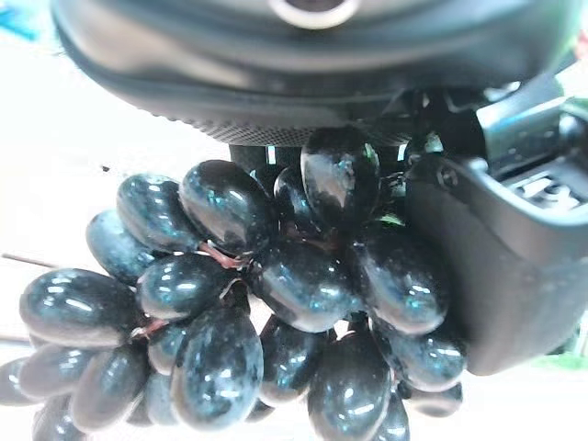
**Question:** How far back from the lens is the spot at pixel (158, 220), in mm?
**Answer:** 68

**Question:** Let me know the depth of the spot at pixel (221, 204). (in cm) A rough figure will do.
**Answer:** 6

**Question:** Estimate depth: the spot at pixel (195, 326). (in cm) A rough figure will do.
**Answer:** 7

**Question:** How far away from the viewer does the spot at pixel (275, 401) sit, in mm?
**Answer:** 75

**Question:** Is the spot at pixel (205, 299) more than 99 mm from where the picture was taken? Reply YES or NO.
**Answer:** NO

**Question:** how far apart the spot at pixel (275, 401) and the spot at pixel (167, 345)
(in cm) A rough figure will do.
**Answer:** 3

